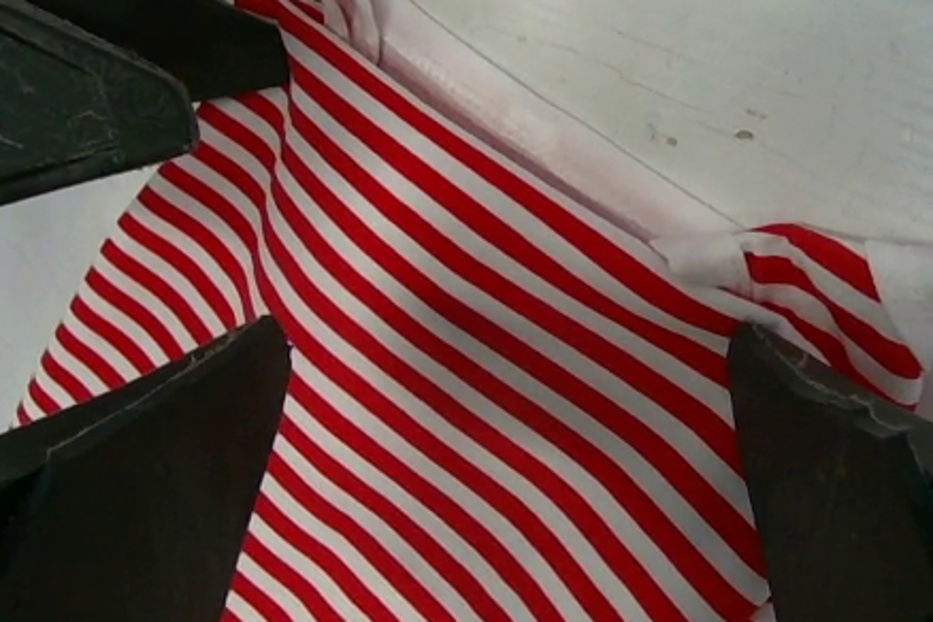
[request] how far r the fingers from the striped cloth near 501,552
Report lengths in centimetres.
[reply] About 6.7 centimetres.
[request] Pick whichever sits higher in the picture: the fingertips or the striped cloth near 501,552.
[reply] The fingertips.
